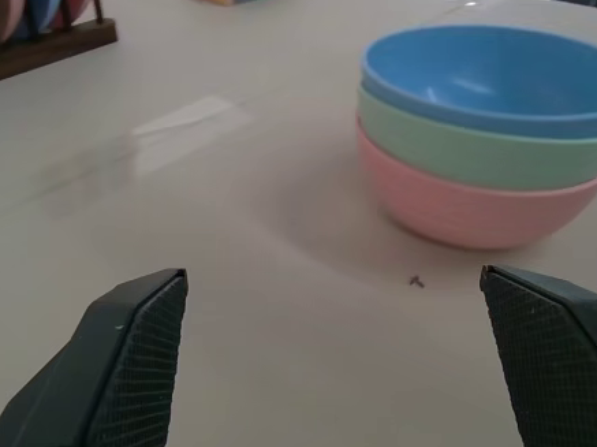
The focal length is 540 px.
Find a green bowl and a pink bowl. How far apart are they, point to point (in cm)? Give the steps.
Green bowl: at (484, 155), depth ~ 22.4 cm
Pink bowl: at (474, 208), depth ~ 23.8 cm
Gap in the image plane ~ 2.1 cm
Depth gap = 23.8 - 22.4 = 1.4 cm
Distance = sqrt(gap in the image plane**2 + depth gap**2) = sqrt(2.1**2 + 1.4**2) = 2.5 cm
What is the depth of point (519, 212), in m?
0.235
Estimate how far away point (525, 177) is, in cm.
22.5
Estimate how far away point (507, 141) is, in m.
0.218
